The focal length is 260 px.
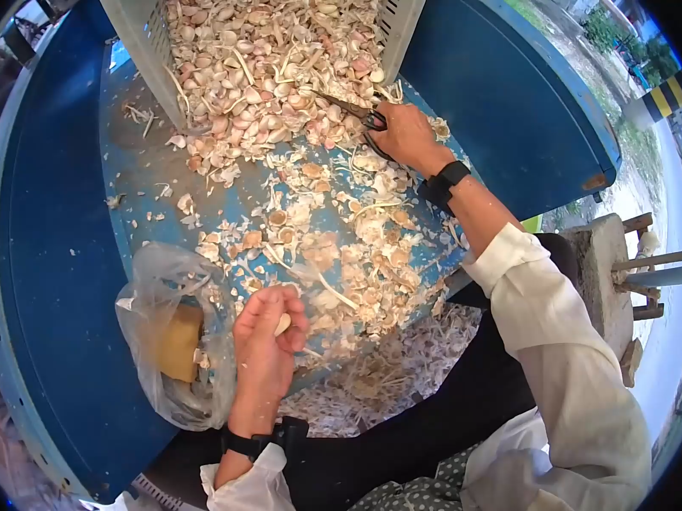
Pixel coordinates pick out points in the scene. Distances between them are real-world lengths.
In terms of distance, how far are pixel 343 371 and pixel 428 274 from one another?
0.286 meters

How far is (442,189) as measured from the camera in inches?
11.47

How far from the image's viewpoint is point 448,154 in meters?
0.294

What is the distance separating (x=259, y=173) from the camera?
359 mm

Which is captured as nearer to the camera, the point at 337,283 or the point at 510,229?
the point at 510,229

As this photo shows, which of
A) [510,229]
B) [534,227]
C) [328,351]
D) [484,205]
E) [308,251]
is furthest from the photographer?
[534,227]

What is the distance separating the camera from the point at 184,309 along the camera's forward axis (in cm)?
29.0

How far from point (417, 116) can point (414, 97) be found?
6.33 inches

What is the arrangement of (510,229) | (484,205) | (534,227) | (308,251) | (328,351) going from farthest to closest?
(534,227), (308,251), (328,351), (484,205), (510,229)

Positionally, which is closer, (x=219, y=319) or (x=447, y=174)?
(x=447, y=174)

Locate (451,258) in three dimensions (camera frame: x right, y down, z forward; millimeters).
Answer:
(166, 5, 371)

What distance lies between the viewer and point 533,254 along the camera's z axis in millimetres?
220

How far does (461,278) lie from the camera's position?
0.366m

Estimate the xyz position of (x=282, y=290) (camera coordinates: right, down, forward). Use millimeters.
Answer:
(-60, 36, 263)

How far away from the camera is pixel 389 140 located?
12.78 inches

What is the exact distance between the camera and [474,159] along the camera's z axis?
402 mm

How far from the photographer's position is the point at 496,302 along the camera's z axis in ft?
0.824

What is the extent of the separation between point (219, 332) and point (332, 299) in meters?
0.161

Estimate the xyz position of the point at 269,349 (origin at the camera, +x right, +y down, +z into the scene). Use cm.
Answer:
(-6.7, 8.9, 22.9)

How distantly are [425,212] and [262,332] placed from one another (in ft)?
0.940

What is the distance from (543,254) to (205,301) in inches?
16.17

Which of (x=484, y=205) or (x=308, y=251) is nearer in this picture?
(x=484, y=205)

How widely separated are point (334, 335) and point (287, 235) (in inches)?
5.79
